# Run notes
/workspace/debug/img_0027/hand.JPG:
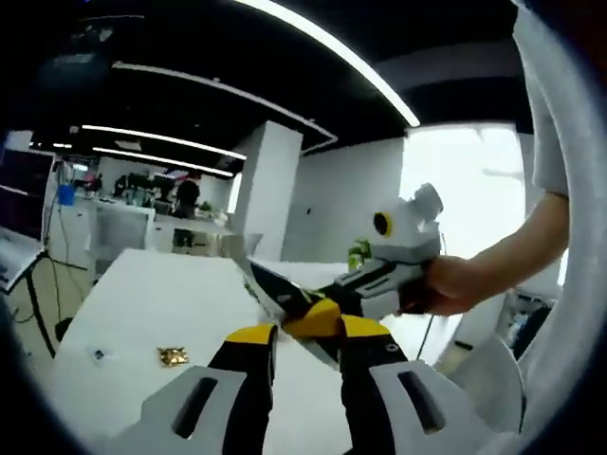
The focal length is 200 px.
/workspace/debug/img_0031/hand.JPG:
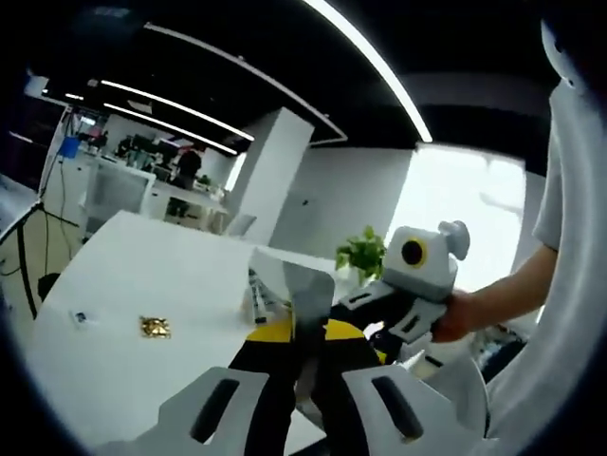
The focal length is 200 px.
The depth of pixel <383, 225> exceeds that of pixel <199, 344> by 2.4 m.
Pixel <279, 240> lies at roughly 4.1 m from the camera.
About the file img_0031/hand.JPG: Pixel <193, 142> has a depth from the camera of 5.0 m.
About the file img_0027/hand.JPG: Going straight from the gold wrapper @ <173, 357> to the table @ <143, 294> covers 0.3 m.
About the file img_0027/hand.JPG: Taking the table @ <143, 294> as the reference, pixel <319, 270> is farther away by 0.9 m.
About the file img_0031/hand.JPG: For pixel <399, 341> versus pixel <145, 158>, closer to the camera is pixel <399, 341>.
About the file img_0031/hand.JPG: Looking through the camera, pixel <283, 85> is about 2.3 m away.
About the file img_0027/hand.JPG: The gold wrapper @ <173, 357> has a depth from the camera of 0.3 m.
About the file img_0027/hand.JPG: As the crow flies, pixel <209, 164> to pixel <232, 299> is 6.0 m.
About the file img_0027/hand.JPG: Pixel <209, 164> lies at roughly 5.5 m from the camera.
